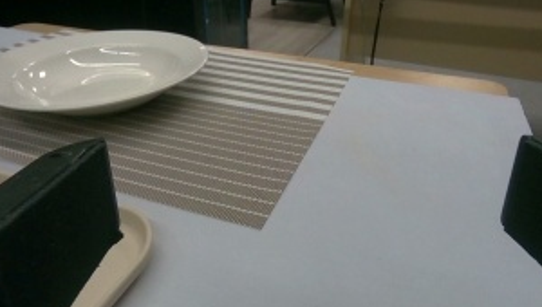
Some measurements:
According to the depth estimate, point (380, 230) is 236 mm from the camera.
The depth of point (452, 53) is 1431 mm.
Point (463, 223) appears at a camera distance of 240 mm.
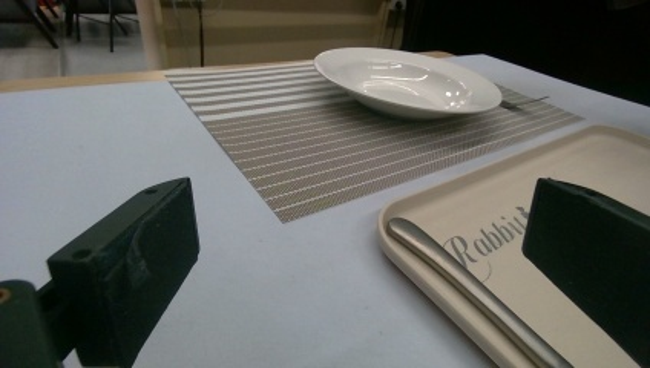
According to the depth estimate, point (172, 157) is 250 mm from the camera.
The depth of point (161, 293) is 73 mm.
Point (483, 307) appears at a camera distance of 164 mm.
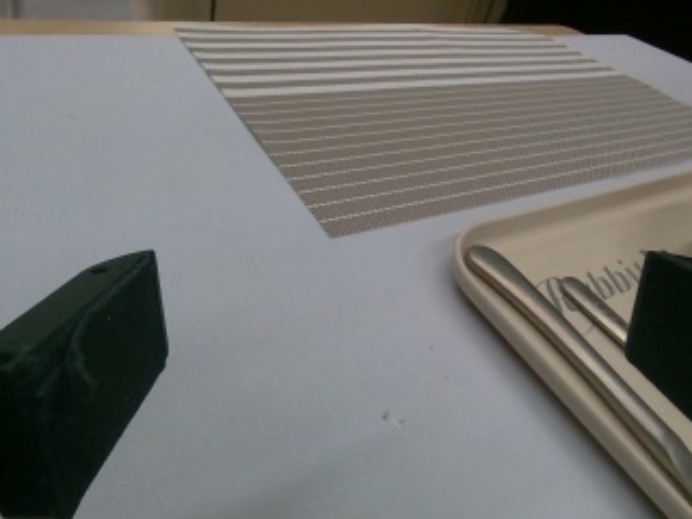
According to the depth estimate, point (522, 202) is 281 mm from the camera.
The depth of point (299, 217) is 232 mm.
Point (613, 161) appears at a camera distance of 346 mm.
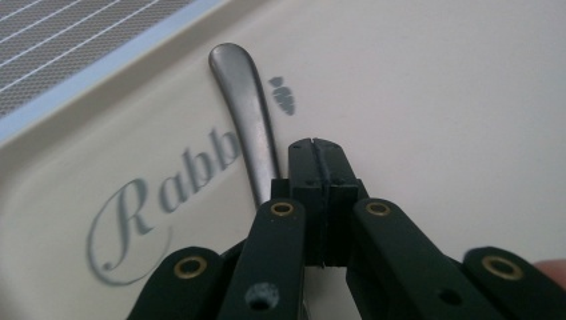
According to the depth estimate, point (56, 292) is 94 mm from the camera.
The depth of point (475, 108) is 129 mm.
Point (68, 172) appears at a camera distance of 110 mm.
